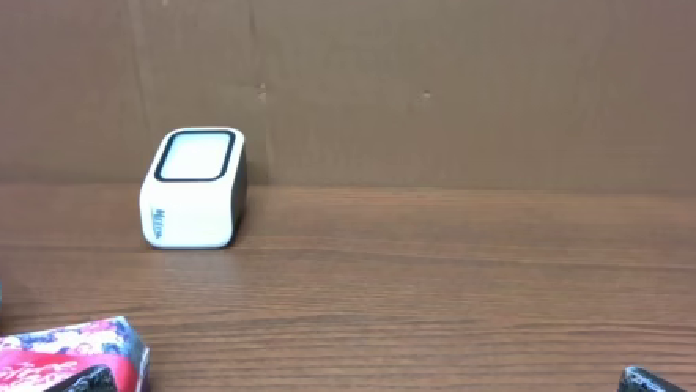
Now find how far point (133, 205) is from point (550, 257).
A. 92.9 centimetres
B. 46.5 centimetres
B. 46.5 centimetres
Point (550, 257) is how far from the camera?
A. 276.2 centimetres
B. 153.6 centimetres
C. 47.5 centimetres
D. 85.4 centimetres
C. 47.5 centimetres
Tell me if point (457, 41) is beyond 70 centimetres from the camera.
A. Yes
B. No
B. No
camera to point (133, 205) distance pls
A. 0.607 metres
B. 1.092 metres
A. 0.607 metres
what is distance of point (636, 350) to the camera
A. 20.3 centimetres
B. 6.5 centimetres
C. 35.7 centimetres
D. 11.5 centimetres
C. 35.7 centimetres
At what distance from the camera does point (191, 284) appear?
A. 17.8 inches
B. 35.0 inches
A. 17.8 inches
